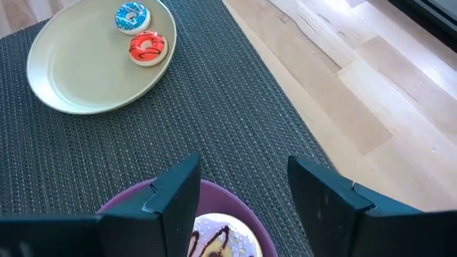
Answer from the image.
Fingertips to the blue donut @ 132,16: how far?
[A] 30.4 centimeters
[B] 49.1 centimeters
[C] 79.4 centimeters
[A] 30.4 centimeters
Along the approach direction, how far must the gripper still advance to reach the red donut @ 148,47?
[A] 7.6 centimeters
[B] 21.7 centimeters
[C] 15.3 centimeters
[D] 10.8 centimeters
[B] 21.7 centimeters
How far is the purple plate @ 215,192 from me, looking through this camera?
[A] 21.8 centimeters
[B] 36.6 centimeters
[A] 21.8 centimeters
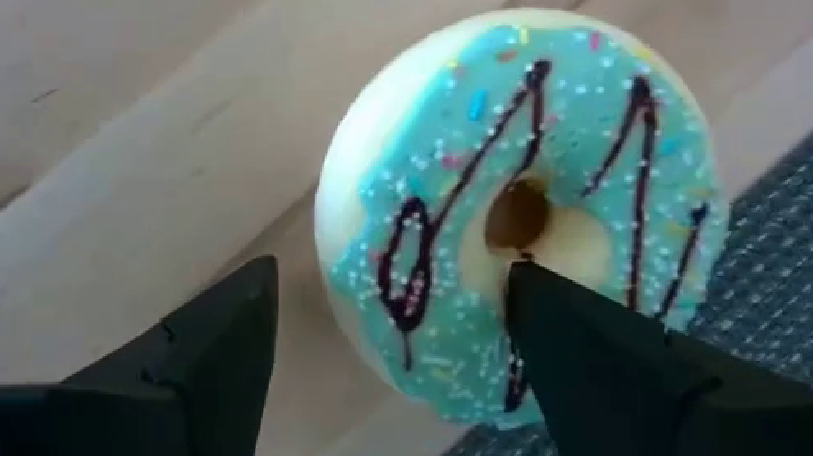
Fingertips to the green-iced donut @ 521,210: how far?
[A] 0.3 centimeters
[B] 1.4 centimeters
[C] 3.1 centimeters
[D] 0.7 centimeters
[C] 3.1 centimeters
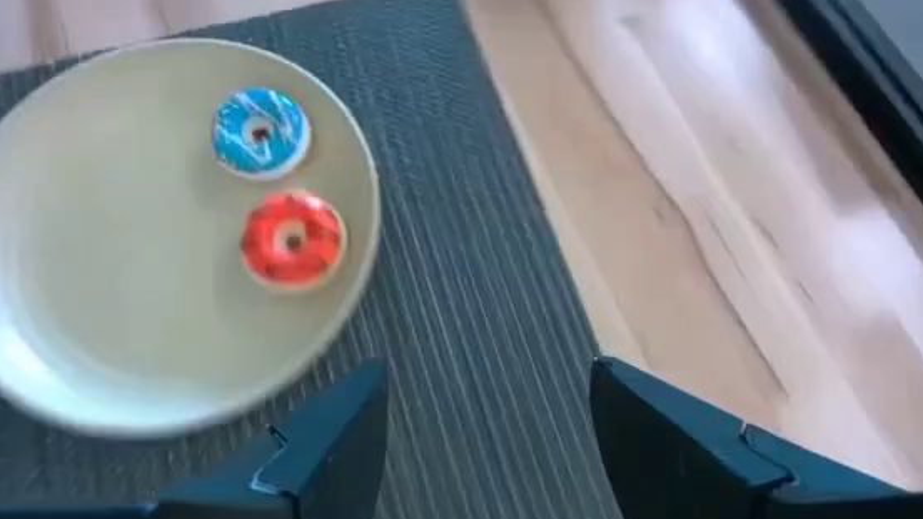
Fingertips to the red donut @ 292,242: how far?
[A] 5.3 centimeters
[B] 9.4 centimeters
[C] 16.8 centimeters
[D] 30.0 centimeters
[C] 16.8 centimeters
